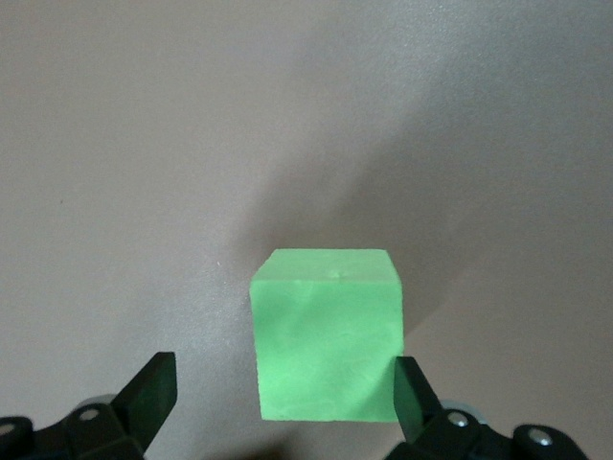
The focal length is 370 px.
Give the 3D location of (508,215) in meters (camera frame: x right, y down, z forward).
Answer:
(0.102, -0.010, 0.190)

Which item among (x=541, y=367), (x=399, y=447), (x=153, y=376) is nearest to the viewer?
(x=399, y=447)

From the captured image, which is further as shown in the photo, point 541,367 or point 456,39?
point 541,367

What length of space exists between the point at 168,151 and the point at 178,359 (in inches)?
4.80

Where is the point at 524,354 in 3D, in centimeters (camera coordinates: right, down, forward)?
(11.8, 6.6, 20.1)

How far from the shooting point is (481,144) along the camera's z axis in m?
0.186

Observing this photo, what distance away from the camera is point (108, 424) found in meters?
0.100

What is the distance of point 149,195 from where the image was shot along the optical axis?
0.207 metres

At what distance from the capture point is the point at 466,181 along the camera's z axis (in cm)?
19.0

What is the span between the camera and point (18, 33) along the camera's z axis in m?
0.199

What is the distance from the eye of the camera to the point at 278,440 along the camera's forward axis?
0.737 feet

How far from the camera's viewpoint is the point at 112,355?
226 millimetres

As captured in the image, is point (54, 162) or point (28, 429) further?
point (54, 162)

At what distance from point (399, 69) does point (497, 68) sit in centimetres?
4.7

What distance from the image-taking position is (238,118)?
0.640 ft

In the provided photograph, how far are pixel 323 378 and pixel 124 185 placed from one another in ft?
0.493

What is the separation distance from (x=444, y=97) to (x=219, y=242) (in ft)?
0.460

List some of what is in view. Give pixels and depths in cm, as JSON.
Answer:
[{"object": "green block", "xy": [326, 335], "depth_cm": 14.7}]
